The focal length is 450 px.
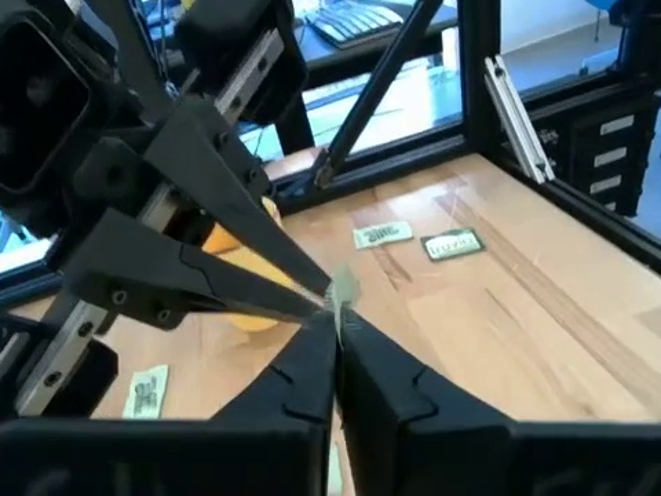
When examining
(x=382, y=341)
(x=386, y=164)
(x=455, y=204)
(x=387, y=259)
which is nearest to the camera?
(x=382, y=341)

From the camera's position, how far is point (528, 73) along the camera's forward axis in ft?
9.624

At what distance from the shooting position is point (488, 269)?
16.37 inches

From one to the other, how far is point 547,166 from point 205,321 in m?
0.405

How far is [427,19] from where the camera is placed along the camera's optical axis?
1.582ft

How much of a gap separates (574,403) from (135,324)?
1.319 feet

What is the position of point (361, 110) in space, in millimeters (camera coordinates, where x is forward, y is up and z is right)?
(531, 161, 35)

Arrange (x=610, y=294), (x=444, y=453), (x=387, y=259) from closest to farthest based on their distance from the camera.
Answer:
(x=444, y=453) < (x=610, y=294) < (x=387, y=259)

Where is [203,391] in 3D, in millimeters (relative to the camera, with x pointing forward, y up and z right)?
(368, -122, -108)

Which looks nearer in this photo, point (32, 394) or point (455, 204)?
point (32, 394)

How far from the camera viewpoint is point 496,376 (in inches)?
12.81

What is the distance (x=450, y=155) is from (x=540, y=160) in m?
0.113

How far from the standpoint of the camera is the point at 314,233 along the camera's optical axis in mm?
529

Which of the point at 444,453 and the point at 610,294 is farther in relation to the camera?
the point at 610,294

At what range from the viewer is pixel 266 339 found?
1.324 feet

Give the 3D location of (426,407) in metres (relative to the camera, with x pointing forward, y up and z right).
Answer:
(0.063, -0.022, 0.013)

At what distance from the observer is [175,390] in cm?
37.4

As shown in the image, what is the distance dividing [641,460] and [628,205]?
2.539ft

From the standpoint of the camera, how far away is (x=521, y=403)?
30.5 centimetres

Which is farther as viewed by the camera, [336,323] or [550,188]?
[550,188]

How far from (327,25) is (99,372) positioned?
102.7 cm

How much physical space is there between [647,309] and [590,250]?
76mm

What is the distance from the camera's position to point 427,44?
0.923 meters
